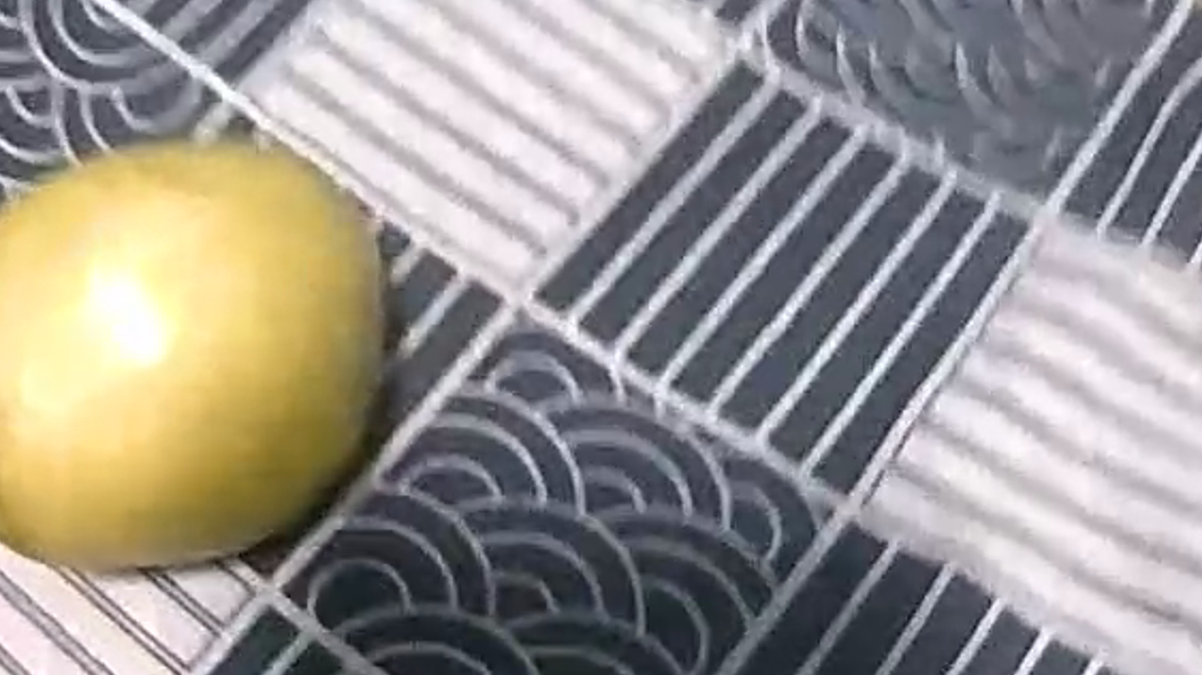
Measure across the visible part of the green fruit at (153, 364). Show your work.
Physical size: about 6.5 cm
Endpoints: (127, 149), (178, 560)
Size in the image = sqrt((178 - 127)^2 + (560 - 149)^2) = 414 px
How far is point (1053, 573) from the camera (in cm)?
22.3
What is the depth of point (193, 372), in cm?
18.6
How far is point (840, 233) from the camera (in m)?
0.26
